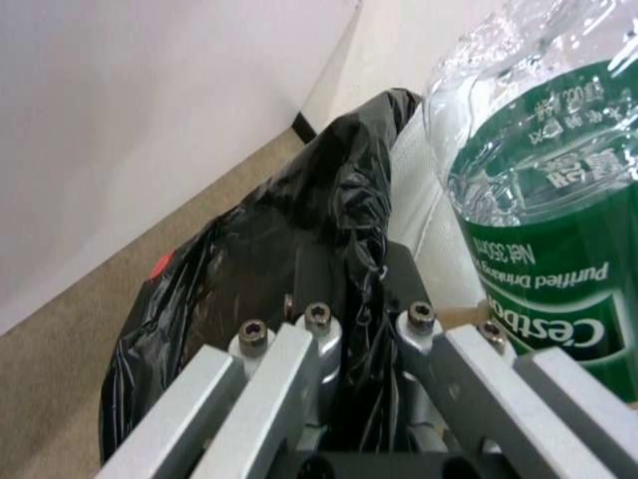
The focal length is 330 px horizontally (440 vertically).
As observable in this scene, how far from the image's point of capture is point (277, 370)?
0.237 ft

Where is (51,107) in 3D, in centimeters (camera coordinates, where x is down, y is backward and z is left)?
(-8.0, -26.2, 21.8)

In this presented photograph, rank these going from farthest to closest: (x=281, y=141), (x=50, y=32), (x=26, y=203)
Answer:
(x=281, y=141) → (x=26, y=203) → (x=50, y=32)

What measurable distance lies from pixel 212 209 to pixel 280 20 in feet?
1.075

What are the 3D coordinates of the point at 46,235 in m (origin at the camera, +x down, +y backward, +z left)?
(-0.002, -0.360, 0.305)

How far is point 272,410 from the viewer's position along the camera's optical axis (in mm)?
64

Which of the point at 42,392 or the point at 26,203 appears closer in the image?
the point at 26,203

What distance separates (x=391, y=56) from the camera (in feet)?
3.020

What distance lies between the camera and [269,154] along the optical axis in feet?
2.953

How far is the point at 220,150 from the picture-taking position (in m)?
0.654

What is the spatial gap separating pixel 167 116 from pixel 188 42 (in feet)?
0.299

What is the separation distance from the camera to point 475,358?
7.1 cm

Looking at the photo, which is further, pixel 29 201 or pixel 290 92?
pixel 290 92

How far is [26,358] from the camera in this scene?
415 millimetres

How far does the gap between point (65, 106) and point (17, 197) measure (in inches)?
3.34

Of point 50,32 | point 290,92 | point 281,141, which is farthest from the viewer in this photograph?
point 281,141

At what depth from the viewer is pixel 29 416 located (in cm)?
39.4

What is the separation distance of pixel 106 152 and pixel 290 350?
372 mm

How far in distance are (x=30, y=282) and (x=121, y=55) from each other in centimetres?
26.0

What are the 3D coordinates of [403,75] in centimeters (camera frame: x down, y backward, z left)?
(-35.2, -92.5, -25.5)

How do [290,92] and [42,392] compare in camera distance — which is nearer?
[42,392]

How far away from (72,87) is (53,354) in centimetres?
30.8

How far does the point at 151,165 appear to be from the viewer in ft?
1.501
